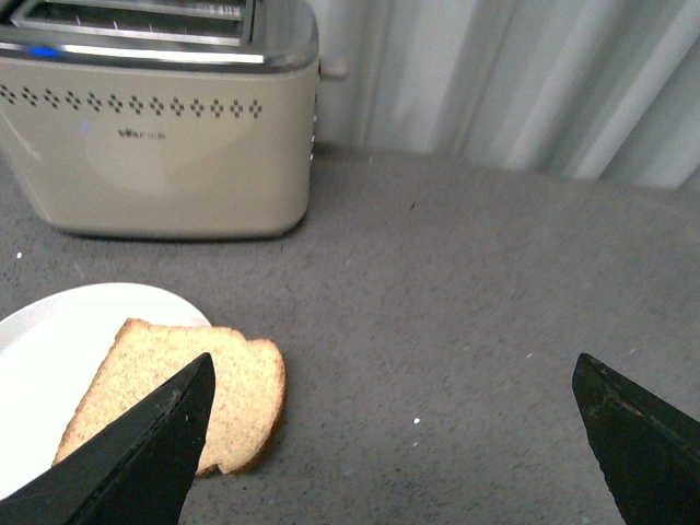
Please say if the toaster is on the left or right of the tool.
=> left
The bread closer than 41 centimetres to the fingertips?
=> yep
distance from fingertips to the plate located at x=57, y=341, in centimeters?
=> 33.3
Where along the depth axis is the toaster, counting from the camera, in centimeters?
=> 30.7
